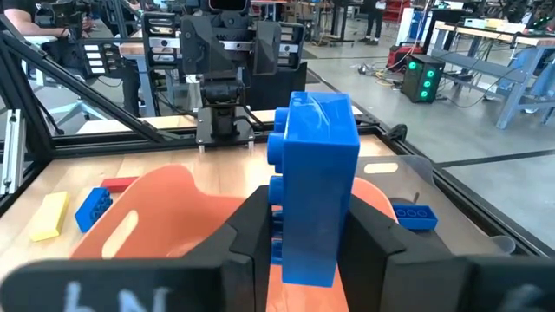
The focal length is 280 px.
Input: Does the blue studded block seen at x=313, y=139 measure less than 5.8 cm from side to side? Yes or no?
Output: Yes.
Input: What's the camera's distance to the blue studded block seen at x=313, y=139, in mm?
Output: 74 mm.
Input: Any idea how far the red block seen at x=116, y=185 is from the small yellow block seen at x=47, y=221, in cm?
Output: 10.1 cm.
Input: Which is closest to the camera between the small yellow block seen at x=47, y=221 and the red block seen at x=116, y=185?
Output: The small yellow block.
